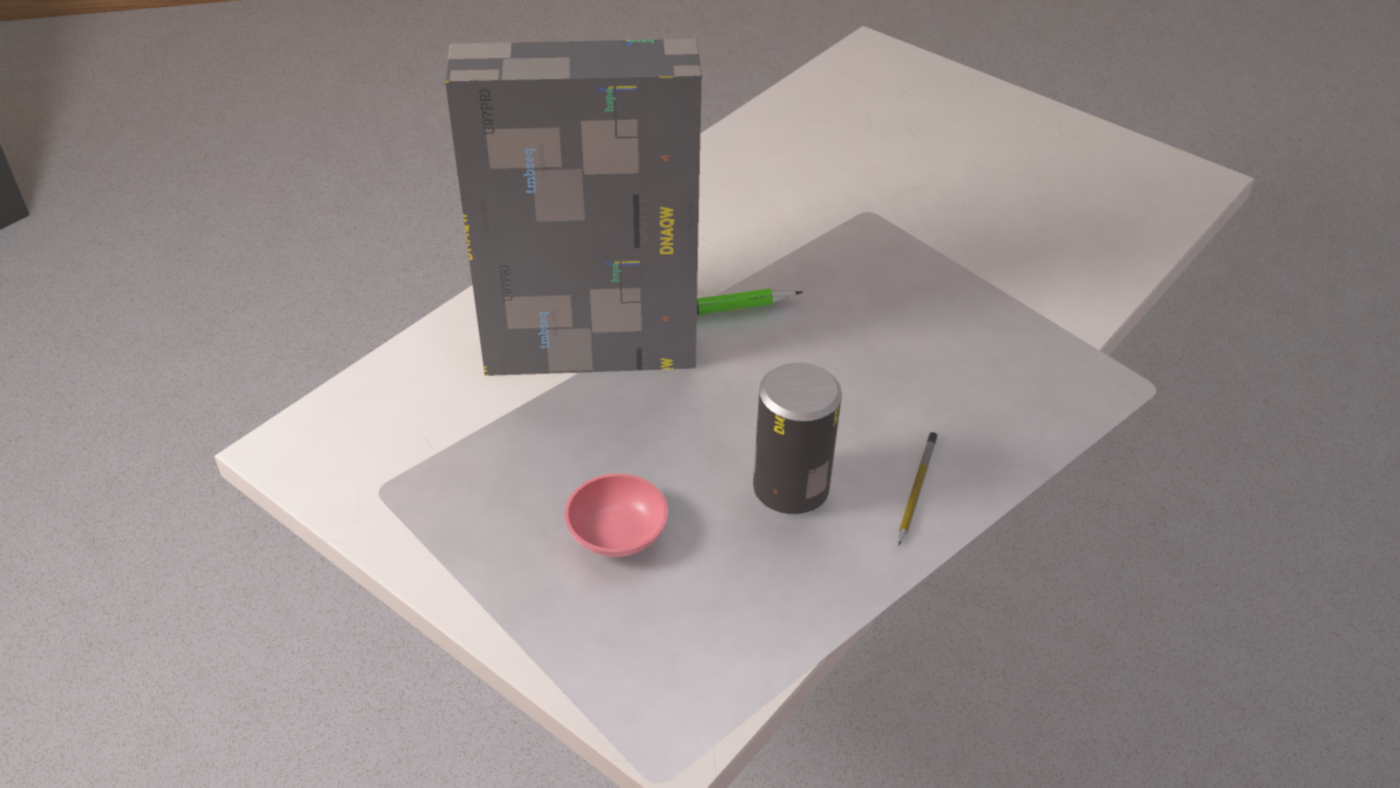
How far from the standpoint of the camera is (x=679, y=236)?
1.123m

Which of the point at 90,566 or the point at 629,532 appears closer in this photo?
the point at 629,532

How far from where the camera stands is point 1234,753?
1.736 metres

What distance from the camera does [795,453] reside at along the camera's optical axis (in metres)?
1.047

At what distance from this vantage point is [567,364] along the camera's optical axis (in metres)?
1.218

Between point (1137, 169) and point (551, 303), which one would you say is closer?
point (551, 303)

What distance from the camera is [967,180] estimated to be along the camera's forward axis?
57.64 inches

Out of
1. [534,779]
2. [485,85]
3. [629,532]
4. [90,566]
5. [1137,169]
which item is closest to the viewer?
[485,85]

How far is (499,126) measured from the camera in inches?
40.74

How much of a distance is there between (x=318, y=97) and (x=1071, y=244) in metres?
1.984

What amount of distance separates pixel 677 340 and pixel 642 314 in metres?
0.046

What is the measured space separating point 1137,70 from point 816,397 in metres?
2.298

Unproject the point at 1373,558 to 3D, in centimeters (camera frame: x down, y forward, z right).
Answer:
(24.9, 197.9, 102.1)

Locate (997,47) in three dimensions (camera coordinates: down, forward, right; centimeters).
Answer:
(-81.5, 306.9, 70.0)

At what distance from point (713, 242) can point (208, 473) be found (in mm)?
1086

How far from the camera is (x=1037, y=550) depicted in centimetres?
197.9

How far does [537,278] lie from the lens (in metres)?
1.144
